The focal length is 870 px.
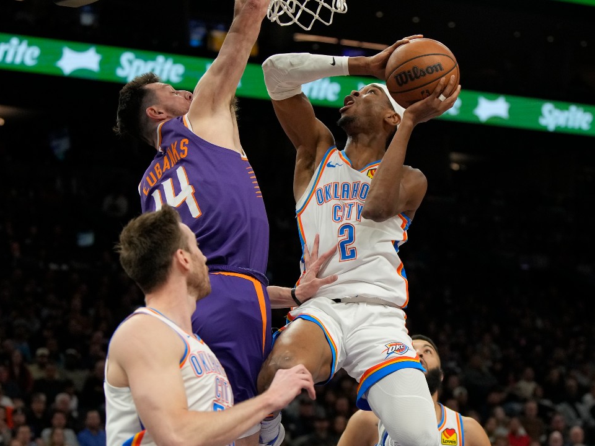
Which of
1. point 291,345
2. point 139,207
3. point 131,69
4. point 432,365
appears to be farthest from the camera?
point 139,207

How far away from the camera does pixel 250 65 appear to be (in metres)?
14.0

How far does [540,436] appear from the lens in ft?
38.6

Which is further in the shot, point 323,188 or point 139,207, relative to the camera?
point 139,207

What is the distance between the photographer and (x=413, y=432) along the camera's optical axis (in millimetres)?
4009

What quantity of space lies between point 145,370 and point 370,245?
72.9 inches

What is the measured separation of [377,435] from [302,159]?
6.21ft

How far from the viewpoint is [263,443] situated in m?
4.04

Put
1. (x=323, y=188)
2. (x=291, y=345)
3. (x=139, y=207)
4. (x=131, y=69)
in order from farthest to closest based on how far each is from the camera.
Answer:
(x=139, y=207)
(x=131, y=69)
(x=323, y=188)
(x=291, y=345)

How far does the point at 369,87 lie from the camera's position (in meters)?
4.87

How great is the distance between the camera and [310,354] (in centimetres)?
394

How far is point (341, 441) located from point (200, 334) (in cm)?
237

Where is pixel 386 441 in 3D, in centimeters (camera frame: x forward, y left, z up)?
(531, -54, -133)

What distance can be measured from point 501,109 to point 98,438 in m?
9.39

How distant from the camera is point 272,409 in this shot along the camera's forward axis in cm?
296

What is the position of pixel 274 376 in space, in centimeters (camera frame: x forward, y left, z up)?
(340, 9, -60)

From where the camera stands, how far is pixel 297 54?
457 cm

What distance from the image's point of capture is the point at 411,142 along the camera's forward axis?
72.7 feet

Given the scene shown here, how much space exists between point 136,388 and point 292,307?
2212 mm

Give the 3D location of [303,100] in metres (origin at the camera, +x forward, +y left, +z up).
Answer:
(4.74, -0.03, 0.67)

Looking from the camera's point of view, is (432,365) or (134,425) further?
(432,365)

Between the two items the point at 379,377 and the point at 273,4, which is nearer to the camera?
the point at 379,377

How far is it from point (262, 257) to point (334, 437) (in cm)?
710
